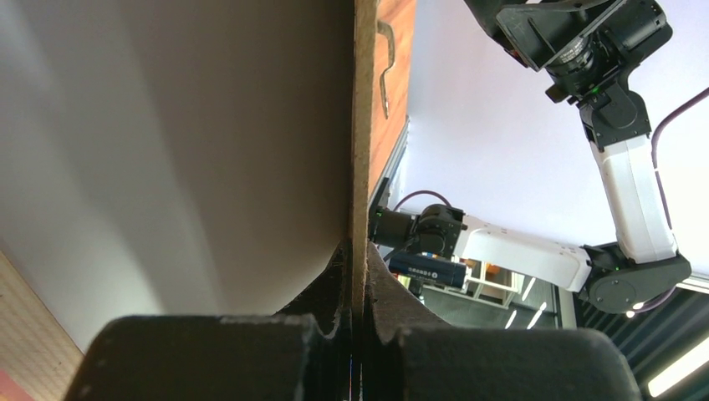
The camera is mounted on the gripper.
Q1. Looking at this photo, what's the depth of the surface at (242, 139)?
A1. 191 mm

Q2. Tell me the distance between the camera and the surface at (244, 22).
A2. 174 mm

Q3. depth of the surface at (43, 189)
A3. 109 mm

